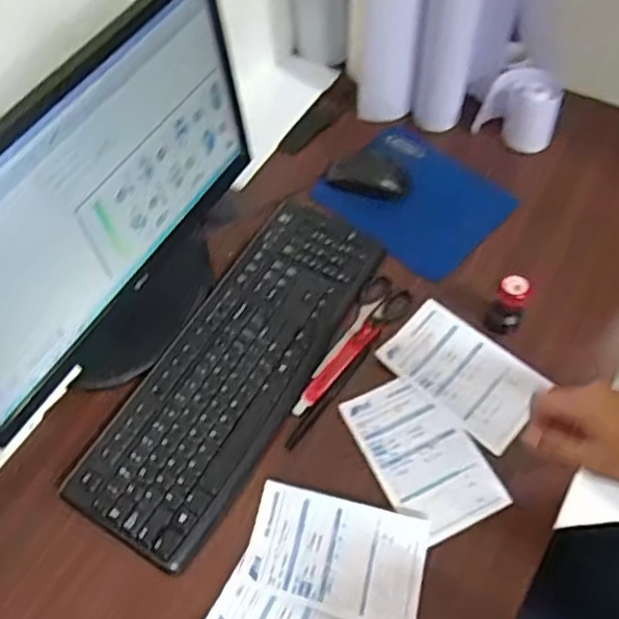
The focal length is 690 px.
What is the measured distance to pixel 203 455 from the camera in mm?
710

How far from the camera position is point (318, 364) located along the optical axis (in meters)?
0.777

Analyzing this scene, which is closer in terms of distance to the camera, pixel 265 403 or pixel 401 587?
pixel 401 587

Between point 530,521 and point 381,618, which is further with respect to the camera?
point 530,521

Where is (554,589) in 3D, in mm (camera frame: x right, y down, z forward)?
(260, 298, 768)

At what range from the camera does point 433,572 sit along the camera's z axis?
801 mm

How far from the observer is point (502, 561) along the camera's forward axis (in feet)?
2.591

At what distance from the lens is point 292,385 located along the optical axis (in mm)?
759

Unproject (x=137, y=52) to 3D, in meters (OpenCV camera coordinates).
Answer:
(-0.156, -0.234, 0.605)

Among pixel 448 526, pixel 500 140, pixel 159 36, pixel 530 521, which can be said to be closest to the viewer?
pixel 159 36

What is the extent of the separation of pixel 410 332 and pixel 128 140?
38.1 cm

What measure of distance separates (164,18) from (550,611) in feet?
2.356

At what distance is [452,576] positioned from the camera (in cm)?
79.4

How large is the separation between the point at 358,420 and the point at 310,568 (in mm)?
158

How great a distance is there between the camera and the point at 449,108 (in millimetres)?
935

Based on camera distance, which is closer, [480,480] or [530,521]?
[480,480]

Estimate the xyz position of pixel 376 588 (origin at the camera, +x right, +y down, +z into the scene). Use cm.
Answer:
(6.1, 25.7, 65.5)

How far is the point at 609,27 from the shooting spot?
120.5 centimetres

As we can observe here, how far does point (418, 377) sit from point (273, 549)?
0.238 m

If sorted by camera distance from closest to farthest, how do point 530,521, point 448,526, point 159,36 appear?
point 159,36 → point 448,526 → point 530,521

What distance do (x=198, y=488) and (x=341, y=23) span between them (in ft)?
2.185

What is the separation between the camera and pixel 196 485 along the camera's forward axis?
697 mm
